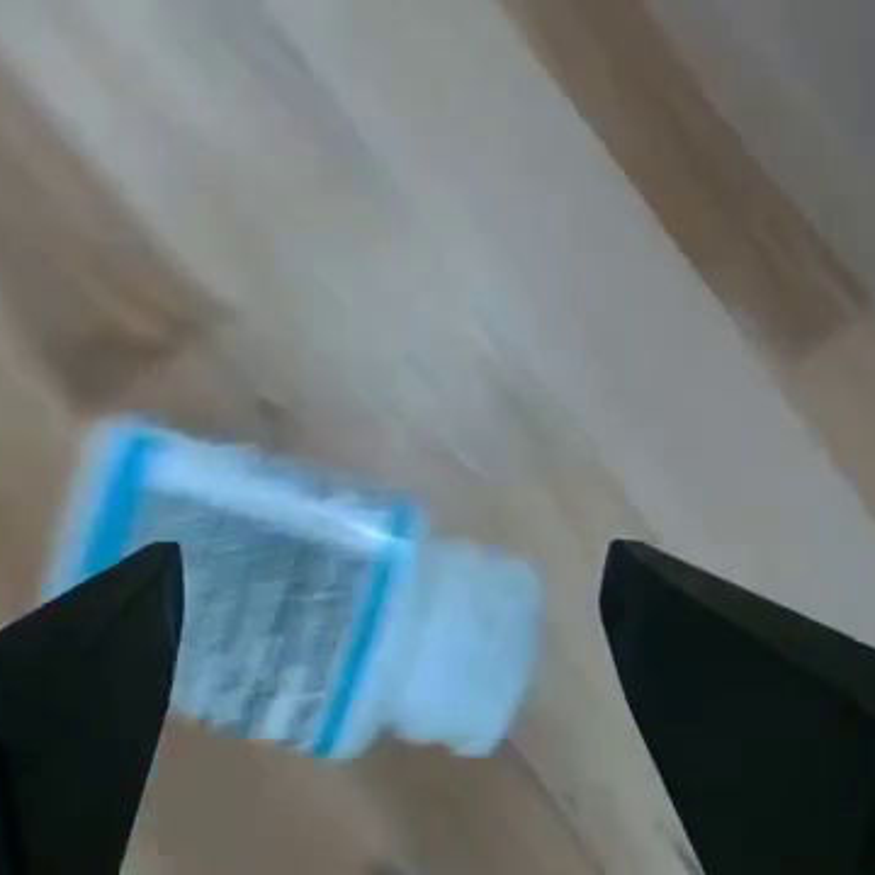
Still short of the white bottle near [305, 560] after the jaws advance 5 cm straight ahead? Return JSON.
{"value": false}
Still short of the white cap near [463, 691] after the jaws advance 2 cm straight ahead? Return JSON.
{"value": true}
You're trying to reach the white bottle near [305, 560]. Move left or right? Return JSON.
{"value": "left"}
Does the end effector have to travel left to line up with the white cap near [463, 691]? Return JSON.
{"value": false}
